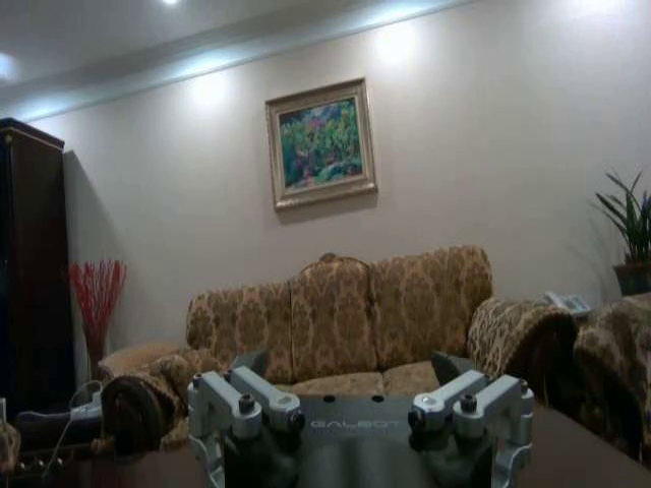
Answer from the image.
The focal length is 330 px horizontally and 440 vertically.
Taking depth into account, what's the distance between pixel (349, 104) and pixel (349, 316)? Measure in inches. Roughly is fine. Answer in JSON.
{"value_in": 47}
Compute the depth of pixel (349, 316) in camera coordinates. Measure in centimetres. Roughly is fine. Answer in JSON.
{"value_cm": 211}
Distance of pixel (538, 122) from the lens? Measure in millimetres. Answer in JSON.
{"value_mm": 2343}
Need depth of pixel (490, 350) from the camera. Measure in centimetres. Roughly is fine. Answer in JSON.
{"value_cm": 158}
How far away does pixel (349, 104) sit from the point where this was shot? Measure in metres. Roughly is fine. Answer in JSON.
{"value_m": 2.49}
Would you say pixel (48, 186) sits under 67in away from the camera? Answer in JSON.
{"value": false}
